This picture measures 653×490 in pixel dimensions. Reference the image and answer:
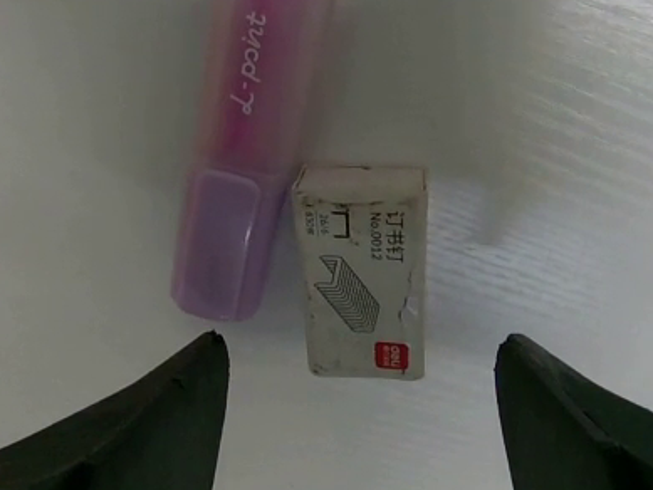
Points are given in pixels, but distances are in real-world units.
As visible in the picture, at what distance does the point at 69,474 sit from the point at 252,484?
0.503 feet

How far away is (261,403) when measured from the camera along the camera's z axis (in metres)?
0.200

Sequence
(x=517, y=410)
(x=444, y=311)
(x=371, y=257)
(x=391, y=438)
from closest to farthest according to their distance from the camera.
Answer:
(x=517, y=410), (x=371, y=257), (x=444, y=311), (x=391, y=438)

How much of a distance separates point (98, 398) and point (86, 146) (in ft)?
0.276

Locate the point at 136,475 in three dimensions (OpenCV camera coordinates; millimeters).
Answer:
(-26, 31, 91)

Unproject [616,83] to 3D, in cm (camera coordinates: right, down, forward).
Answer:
(6.3, -3.5, 13.9)

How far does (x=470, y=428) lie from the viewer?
0.194 metres

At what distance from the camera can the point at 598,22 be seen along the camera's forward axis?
0.438 ft

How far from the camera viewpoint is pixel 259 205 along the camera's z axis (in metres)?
0.151

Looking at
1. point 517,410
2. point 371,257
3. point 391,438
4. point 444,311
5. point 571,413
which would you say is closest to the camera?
point 571,413

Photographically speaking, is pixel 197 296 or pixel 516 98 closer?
pixel 516 98

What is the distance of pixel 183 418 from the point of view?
0.373 ft

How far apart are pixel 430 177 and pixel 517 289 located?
0.039m

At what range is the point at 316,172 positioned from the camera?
156 mm

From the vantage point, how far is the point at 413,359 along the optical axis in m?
0.166

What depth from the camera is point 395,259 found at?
152mm

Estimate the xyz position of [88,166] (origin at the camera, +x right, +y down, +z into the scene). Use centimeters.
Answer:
(-5.9, -1.9, 16.7)

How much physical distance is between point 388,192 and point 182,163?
5.2 centimetres

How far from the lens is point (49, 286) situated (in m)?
0.188

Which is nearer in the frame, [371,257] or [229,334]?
[371,257]

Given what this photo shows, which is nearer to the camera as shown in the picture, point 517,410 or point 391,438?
point 517,410

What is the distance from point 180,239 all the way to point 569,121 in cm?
9.4

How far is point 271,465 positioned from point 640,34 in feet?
0.534
